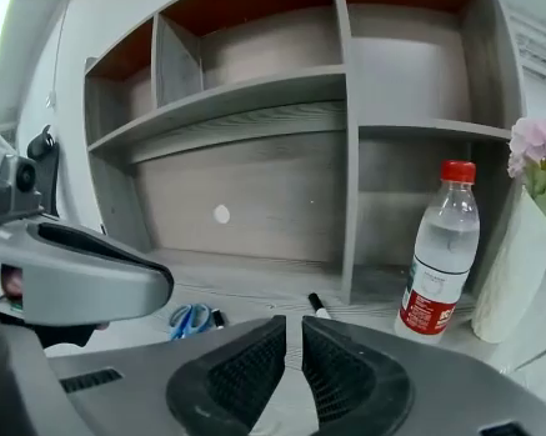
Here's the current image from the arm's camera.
Is the red cap located at (457, 171) nearer than 7 cm to the camera or not? Return a boolean.

False

What's the distance to the point at (404, 75) from the camera position? Roughly is fine. Tell me briefly.

Estimated at 24 cm.

Judging from the image, how far is the red cap located at (457, 171) from the point at (231, 236)? Roughly is fine. Tell me briefly.

I get 45 cm.

Distance, the point at (213, 237) to the point at (121, 239)? Roughly is fine. Tell me briefly.

It comes to 29 cm.

Between the point at (250, 235) and the point at (159, 324), what's the distance? Roughly is fine. Tell me briefly.

roughly 27 cm

What depth would a depth sensor at the camera report for the point at (231, 236)? Roughly is fine. Tell me briefly.

It's about 48 cm away.

I'd like the distance from the camera to the point at (213, 237). Roughly is fine. Tell me briefly.

I'd say 50 cm.

Tell me the distance from the viewpoint to the point at (372, 93). Roughly is fine. Tell me briefly.

Maybe 27 cm.

